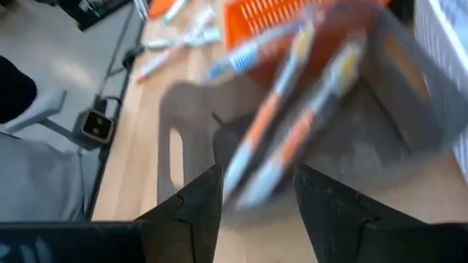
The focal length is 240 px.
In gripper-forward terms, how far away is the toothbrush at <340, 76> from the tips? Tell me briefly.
The toothbrush at <340, 76> lies ahead of the gripper tips, along the gripper axis, by 107mm.
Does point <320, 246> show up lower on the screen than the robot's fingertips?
Yes.
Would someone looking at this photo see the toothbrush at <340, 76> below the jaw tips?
No.
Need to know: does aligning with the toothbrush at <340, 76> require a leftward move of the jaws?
no
